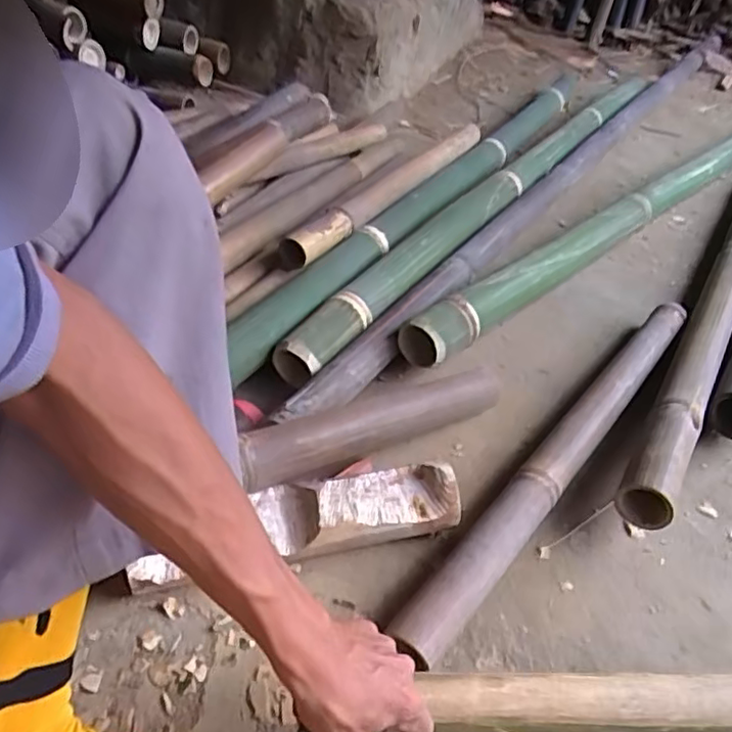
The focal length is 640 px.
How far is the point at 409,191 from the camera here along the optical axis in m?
1.023

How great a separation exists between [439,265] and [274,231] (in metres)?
0.244

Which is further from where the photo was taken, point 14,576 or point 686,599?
point 686,599

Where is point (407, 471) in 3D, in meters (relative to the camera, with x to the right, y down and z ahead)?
(0.043, 0.107, 0.625)

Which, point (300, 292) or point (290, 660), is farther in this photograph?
point (300, 292)

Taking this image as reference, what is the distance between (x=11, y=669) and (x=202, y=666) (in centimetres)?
18.2

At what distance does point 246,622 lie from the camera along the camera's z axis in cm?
35.0

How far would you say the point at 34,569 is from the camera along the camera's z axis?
36.7 centimetres

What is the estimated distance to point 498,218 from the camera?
0.986m

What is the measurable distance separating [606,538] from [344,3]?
1.287m

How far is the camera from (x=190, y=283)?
36.3 centimetres

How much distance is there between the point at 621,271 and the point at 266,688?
30.95 inches

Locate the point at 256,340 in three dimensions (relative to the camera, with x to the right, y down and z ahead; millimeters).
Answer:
(-126, -27, 759)

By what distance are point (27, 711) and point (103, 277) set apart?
26.9cm

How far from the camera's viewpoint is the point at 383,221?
0.955 m

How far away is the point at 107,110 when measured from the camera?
32.1 centimetres

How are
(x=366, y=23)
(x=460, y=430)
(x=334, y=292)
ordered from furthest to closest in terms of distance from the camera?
(x=366, y=23) > (x=334, y=292) > (x=460, y=430)

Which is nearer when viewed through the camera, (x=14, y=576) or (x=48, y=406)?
(x=48, y=406)

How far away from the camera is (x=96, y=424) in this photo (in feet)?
0.955

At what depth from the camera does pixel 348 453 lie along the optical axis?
629mm

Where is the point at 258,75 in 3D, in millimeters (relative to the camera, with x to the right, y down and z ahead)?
(-254, -700, 1613)

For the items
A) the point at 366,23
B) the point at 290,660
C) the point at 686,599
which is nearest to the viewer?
the point at 290,660

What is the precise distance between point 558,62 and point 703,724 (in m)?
1.539
